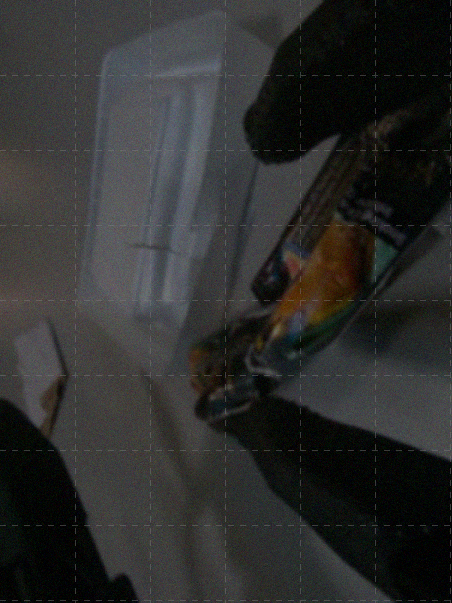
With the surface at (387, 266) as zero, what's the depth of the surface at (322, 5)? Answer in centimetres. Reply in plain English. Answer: Depth difference is -3.9 cm.
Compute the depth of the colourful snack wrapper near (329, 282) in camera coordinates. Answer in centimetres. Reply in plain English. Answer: Its depth is about 10.5 cm.
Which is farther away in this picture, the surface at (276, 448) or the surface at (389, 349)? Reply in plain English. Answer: The surface at (389, 349), I'd say.
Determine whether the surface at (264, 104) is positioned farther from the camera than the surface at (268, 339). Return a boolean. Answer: False
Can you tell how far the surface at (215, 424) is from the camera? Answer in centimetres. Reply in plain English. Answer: Roughly 11.2 cm.
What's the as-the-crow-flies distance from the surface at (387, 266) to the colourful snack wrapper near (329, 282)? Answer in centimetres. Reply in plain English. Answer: Roughly 1.6 cm.
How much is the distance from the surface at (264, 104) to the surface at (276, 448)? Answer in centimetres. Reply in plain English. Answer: Estimated: 7.4 cm.
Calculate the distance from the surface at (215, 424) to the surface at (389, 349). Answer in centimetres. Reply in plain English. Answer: It comes to 6.0 cm.
